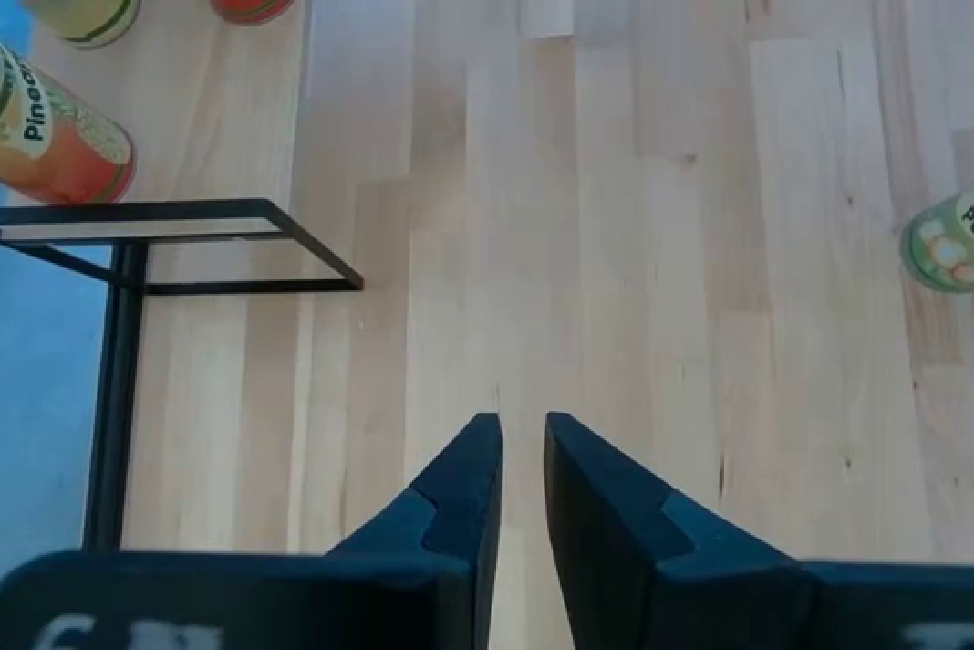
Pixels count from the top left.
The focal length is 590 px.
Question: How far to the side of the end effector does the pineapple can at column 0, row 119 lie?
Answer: 0.239 m to the left.

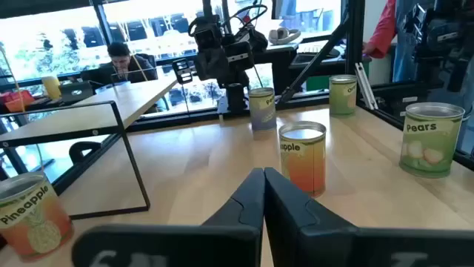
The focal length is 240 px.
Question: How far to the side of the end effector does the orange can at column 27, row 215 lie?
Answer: 0.274 m to the left.

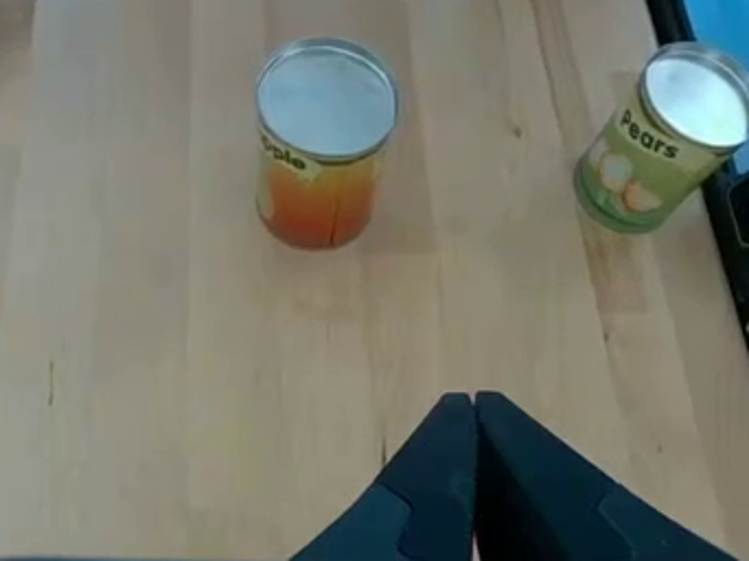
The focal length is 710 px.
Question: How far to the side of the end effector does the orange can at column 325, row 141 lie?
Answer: 0.045 m to the left.

